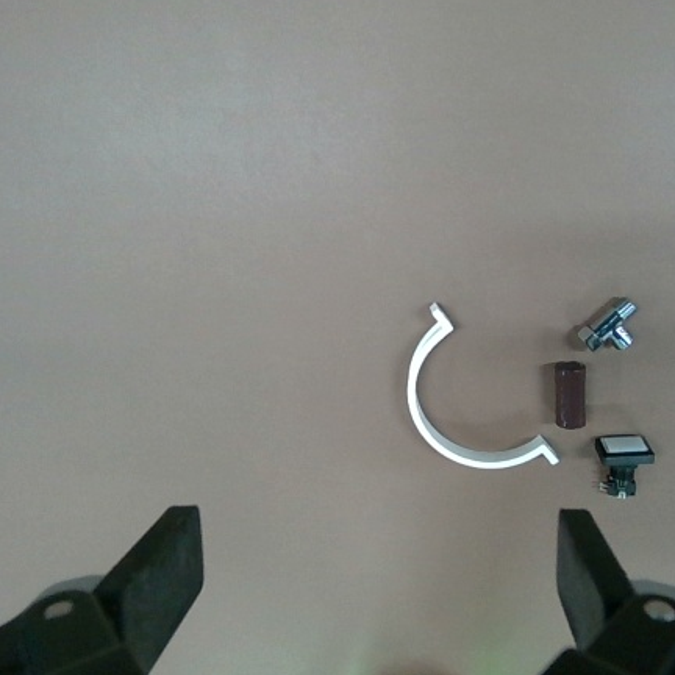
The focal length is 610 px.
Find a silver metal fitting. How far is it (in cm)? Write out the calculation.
Location: (605, 330)
Edges: (590, 349), (637, 307)
Size in the image = sqrt((637 - 590)**2 + (349 - 307)**2) = 63 px
Actual size ~ 5.9 cm
Distance = focal length * actual size / size in the image = 610 * 5.9 / 63 = 57.1 cm
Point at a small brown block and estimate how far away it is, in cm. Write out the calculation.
Location: (571, 374)
Edges: (570, 361), (570, 428)
Size in the image = 428 - 361 = 67 px
Actual size ~ 6.7 cm
Distance = focal length * actual size / size in the image = 610 * 6.7 / 67 = 61.0 cm
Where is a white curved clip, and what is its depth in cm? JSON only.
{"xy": [483, 460], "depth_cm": 61.4}
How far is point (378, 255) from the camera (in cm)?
58.5
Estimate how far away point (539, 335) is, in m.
0.599
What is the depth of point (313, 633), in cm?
68.0
